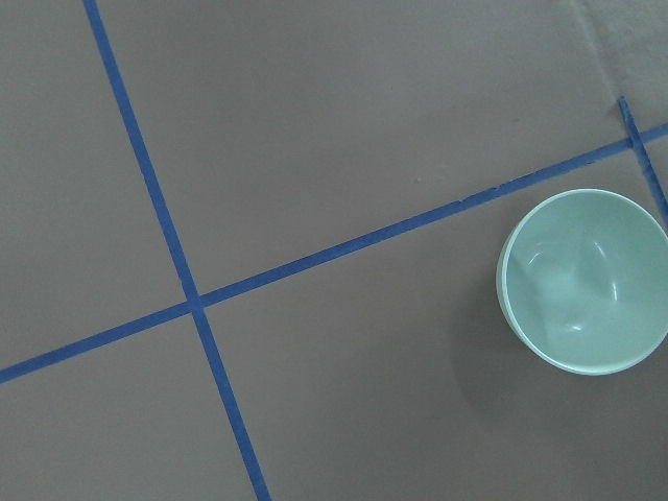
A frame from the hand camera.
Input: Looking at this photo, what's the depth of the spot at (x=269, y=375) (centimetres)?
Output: Maybe 38.7 centimetres.
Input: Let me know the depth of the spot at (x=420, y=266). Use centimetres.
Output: It's 40.1 centimetres away.
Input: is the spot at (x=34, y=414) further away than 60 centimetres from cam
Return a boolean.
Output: false
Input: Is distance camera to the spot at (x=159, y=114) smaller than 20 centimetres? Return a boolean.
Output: false
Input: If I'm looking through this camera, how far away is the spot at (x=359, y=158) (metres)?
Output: The depth is 0.405 metres.
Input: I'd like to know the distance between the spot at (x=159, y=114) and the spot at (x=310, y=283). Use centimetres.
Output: They're about 18.6 centimetres apart.
